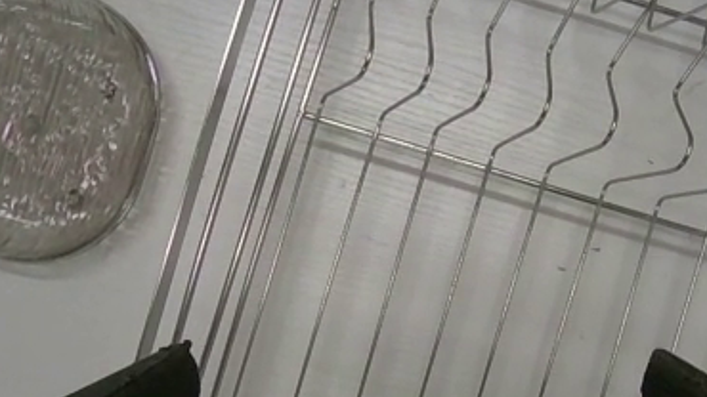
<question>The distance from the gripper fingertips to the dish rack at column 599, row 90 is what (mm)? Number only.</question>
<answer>302</answer>
